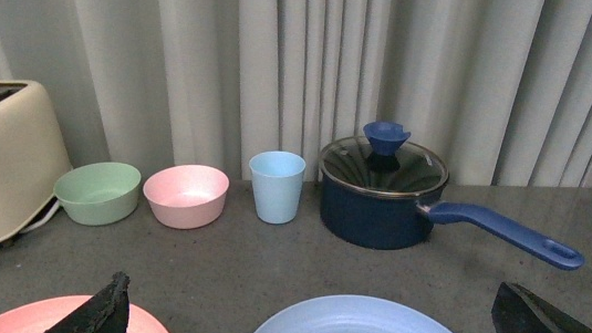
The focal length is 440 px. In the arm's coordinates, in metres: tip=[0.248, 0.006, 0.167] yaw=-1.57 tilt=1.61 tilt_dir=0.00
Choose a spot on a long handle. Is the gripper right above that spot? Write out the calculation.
Long handle: pixel (552, 251)
Spot straight below the gripper: below the picture
Offset right in the picture ≈ 0.259 m
Offset up in the picture ≈ 0.270 m
Picture right, in the arm's axes = (cos(yaw), sin(yaw)) = (cos(-1.57), sin(-1.57)) = (0.001, -1.000)
Picture up, in the arm's axes = (-sin(yaw), cos(yaw)) = (1.000, 0.001)
Move = offset right × picture right + offset up × picture up = 0.259 × (0.001, -1.000) + 0.270 × (1.000, 0.001) = (0.270, -0.259) m
New position = tip + move = (0.248, 0.006) + (0.270, -0.259) = (0.518, -0.253) m
Length of the move = √(0.270² + (-0.259)²) = 0.374 m
Lined up (within 0.02 m)? 0.374 ≥ 0.02, so no
